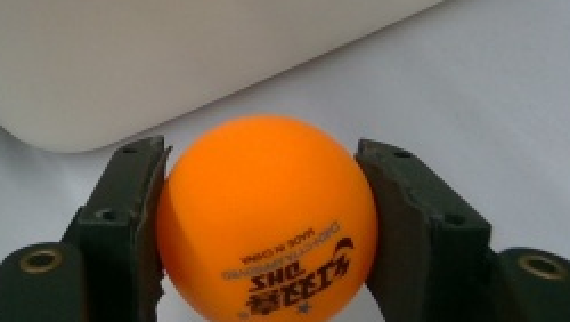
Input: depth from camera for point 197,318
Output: Depth: 5.8 in.
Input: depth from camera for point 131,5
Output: Depth: 5.0 in.
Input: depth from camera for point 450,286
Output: Depth: 2.9 in.
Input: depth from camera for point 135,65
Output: Depth: 5.7 in.
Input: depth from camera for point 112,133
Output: Depth: 6.5 in.
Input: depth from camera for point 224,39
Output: Depth: 6.1 in.
